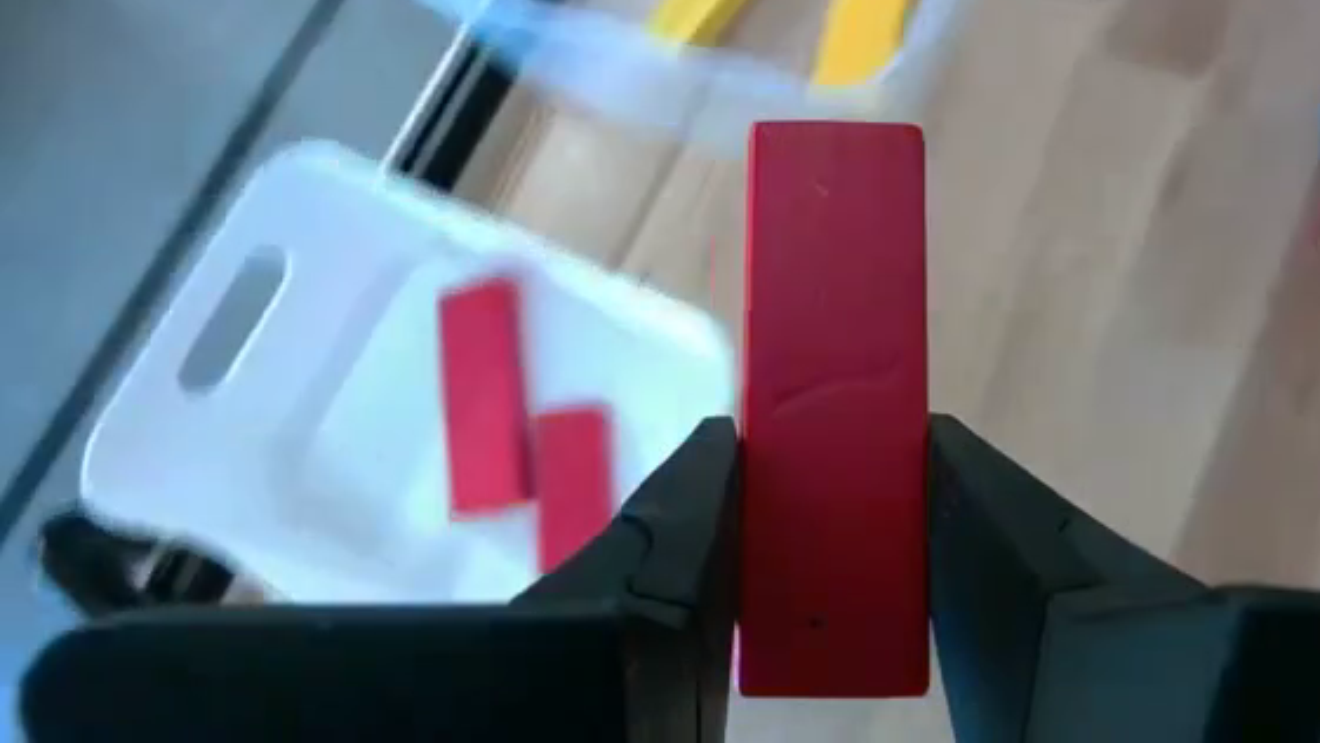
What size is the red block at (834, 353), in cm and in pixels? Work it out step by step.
Physical size ≈ 7.3 cm
Edges: (834, 121), (834, 697)
Size in pixels = 697 − 121 = 576 px
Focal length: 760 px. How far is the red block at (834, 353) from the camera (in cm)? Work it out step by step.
Depth = focal length × physical size / size in pixels = 760 × 7.3 / 576 = 9.6 cm
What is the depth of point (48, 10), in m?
1.869
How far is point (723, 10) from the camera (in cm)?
32.1
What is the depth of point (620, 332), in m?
0.304
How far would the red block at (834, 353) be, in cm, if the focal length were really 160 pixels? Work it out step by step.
Depth = focal length × physical size / size in pixels = 160 × 7.3 / 576 = 2.0 cm
